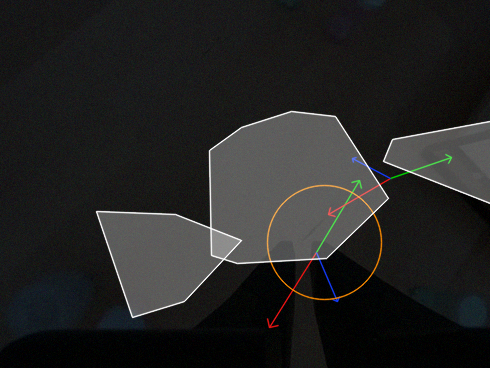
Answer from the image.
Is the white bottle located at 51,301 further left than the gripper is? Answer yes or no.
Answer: yes
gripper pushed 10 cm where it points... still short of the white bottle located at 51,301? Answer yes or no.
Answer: no
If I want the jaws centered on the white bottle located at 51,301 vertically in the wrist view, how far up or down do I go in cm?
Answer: 6.2 cm down
